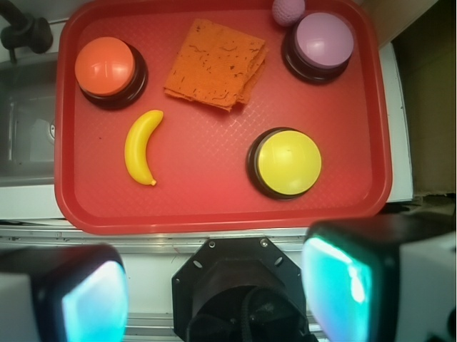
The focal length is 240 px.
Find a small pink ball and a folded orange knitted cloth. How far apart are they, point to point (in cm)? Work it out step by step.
Small pink ball: at (288, 11), depth ~ 26.7 cm
Folded orange knitted cloth: at (216, 64), depth ~ 27.2 cm
Difference in the image plane ~ 10.8 cm
Depth difference = 27.2 - 26.7 = 0.5 cm
Straight-line distance = sqrt(difference in the image plane**2 + depth difference**2) = sqrt(10.8**2 + 0.5**2) = 10.8 cm
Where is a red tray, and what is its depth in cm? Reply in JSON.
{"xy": [214, 206], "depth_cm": 28.7}
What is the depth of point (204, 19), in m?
0.284
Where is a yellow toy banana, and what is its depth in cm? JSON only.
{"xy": [141, 147], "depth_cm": 27.1}
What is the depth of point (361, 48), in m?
0.300
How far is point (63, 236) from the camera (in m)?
0.284
